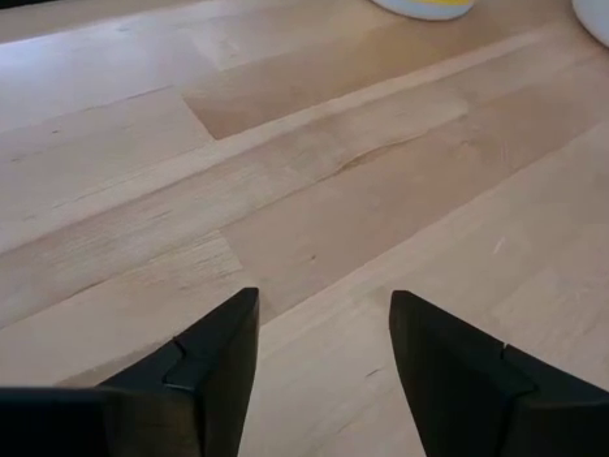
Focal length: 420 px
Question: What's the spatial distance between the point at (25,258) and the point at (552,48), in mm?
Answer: 368 millimetres.

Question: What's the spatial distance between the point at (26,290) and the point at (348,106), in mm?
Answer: 179 millimetres.

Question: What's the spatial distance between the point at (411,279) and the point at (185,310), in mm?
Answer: 95 millimetres.

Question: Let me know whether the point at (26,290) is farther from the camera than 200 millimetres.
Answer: No.

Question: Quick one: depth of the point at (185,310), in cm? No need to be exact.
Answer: 15 centimetres.

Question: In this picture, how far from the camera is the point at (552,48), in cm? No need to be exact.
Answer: 32 centimetres.

